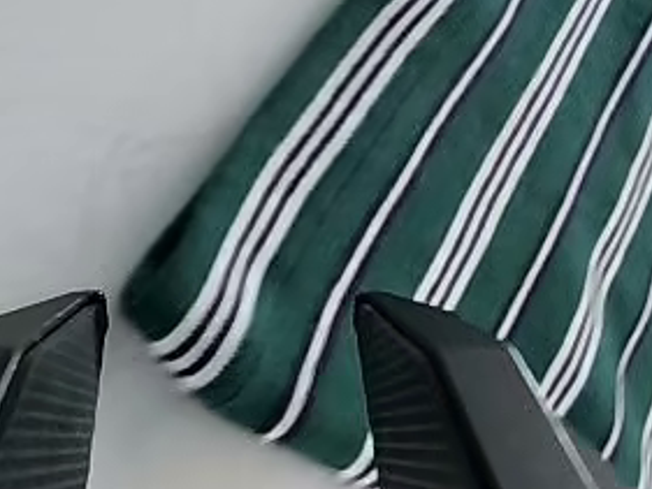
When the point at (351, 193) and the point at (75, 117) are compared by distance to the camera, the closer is the point at (75, 117).
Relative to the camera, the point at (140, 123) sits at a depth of 109 millimeters.
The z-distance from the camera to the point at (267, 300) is 111 millimeters.
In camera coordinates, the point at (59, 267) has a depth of 99 millimeters.
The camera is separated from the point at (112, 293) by 102 millimeters.
